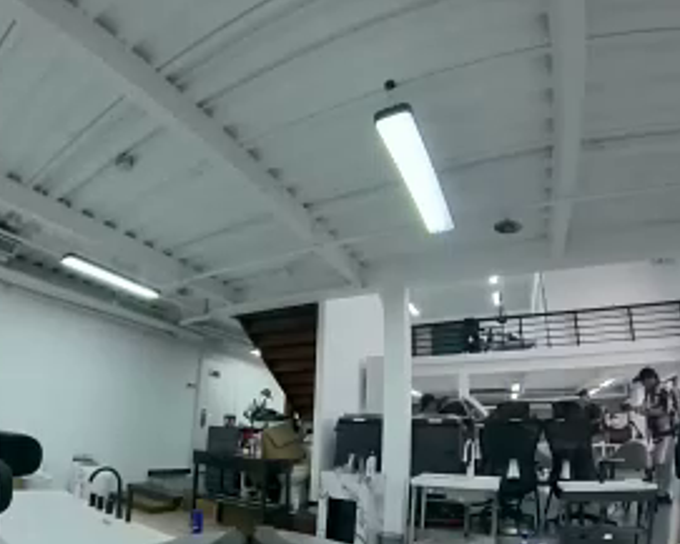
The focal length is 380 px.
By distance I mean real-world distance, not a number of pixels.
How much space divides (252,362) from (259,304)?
2.20 metres

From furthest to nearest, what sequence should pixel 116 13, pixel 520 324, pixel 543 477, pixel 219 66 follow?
pixel 520 324
pixel 543 477
pixel 219 66
pixel 116 13

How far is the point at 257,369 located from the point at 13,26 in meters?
6.21

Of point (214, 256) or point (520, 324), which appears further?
point (520, 324)

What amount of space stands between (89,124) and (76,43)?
2.764 ft

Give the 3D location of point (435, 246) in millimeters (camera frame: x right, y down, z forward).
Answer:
(994, -269, 4075)

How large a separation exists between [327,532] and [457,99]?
357.0 cm

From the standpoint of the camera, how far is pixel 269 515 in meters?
3.69

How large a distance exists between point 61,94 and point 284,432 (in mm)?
4055

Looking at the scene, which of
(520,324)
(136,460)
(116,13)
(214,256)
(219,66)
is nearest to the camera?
(116,13)

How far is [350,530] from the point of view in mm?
2938

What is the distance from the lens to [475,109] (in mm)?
2402

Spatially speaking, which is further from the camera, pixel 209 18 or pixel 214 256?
pixel 214 256

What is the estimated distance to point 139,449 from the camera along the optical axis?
4.88 metres

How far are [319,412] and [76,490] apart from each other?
109.65 inches

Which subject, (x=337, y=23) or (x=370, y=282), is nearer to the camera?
(x=337, y=23)

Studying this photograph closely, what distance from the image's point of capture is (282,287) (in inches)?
188.60

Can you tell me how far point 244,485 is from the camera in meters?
3.96

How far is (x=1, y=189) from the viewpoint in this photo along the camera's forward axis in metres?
2.47

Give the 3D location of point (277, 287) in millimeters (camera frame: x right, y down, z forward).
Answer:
(-789, 183, 4815)

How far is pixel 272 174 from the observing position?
9.710 feet

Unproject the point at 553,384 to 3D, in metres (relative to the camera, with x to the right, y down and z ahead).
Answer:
(5.186, 2.489, 8.627)

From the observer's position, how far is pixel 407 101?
2359 mm
